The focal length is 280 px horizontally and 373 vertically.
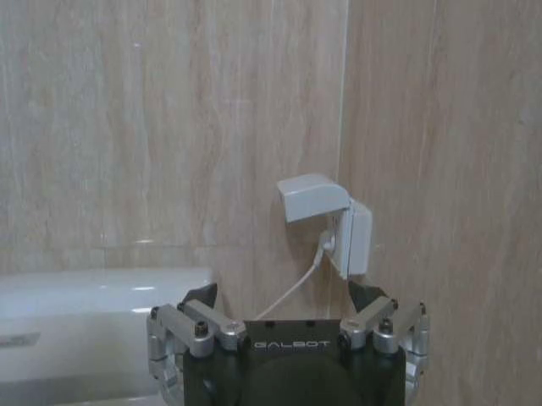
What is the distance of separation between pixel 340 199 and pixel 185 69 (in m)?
0.331

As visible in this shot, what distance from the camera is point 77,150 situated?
1.636ft

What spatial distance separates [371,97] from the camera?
47.3 cm

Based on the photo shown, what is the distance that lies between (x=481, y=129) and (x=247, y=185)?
1.305 ft

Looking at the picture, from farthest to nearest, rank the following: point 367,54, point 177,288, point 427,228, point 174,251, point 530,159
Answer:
point 174,251, point 367,54, point 177,288, point 427,228, point 530,159

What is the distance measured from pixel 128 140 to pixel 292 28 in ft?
1.145

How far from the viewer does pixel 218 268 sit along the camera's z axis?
22.84 inches

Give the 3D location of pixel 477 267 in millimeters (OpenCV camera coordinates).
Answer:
(206, 46, 275)

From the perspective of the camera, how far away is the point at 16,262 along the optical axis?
1.647ft

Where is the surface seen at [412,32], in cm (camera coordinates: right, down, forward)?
(18.7, -17.9, 37.0)

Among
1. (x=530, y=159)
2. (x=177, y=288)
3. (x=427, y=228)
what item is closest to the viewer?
(x=530, y=159)

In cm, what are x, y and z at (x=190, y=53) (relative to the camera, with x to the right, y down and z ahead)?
(-15.4, -21.2, 50.1)

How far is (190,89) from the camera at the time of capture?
20.18 inches

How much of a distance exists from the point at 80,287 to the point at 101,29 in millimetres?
332

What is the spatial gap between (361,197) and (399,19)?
22.1 cm

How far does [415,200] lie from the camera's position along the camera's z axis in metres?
0.364

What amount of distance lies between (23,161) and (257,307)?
19.19 inches

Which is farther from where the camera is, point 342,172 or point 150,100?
point 342,172

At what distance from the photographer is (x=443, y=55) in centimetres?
31.7

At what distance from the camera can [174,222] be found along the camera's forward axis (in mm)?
553

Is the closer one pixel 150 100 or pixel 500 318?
pixel 500 318

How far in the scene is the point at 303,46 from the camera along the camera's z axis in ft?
1.724
